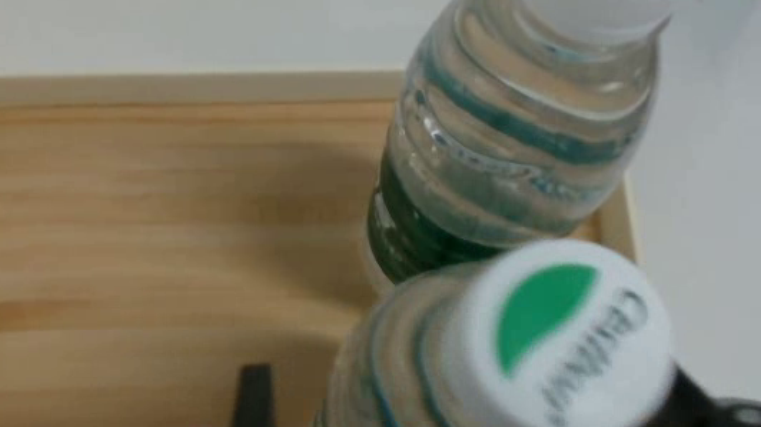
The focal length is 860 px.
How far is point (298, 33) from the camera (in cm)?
36.0
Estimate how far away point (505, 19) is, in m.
0.17
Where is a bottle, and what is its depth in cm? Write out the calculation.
Location: (524, 106)
Edge pixels: (409, 64), (634, 149)
Size in the image = sqrt((634 - 409)**2 + (149 - 64)**2) = 241 px
Real size ~ 5.6 cm
Depth = focal length * real size / size in the image = 860 * 5.6 / 241 = 20.0 cm
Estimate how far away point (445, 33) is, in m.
0.19
